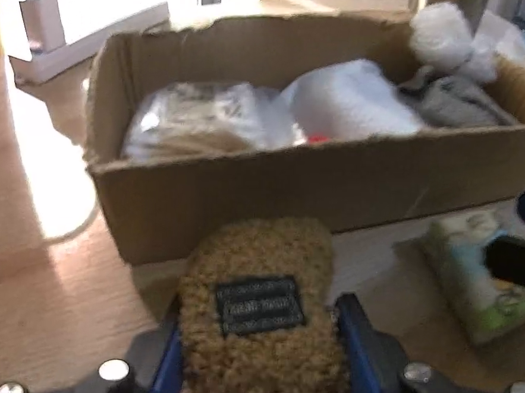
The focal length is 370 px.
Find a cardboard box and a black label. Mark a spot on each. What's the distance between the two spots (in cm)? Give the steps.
Cardboard box: pixel (158, 207), depth ~ 12.7 cm
Black label: pixel (257, 304), depth ~ 9.9 cm
Gap across the image ~ 4.5 cm
Depth gap = 12.7 - 9.9 = 2.8 cm
Total distance = sqrt(gap across the image**2 + depth gap**2) = sqrt(4.5**2 + 2.8**2) = 5.3 cm
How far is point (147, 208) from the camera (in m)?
0.127
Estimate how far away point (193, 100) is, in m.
0.184
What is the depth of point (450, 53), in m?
0.196
